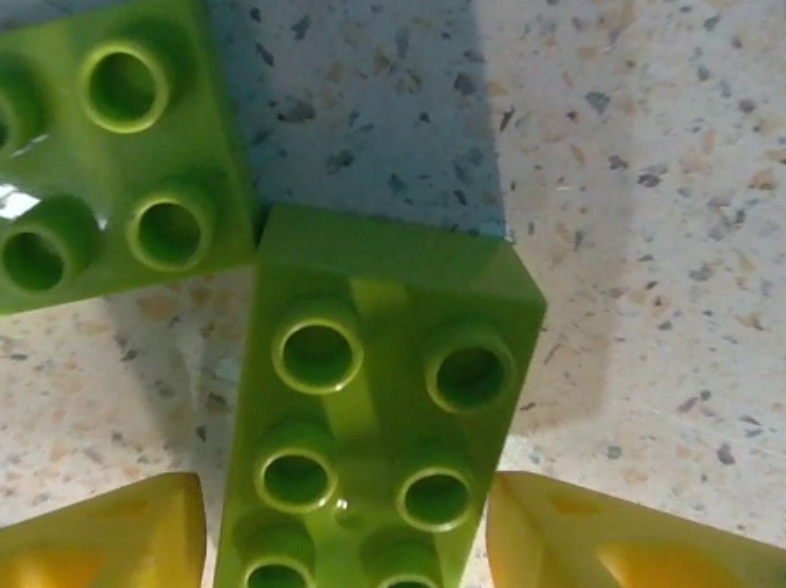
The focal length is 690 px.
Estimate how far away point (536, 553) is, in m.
0.07
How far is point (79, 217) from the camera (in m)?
0.08
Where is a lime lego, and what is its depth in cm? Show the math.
Position in the image: (377, 406)
Edges: (236, 433), (494, 470)
Apparent span = sqrt((494 - 236)^2 + (470 - 433)^2) = 261 px
Physical span: about 3.0 cm
Depth = focal length * physical span / apparent span = 690 * 3.0 / 261 = 7.9 cm
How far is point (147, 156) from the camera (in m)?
0.08
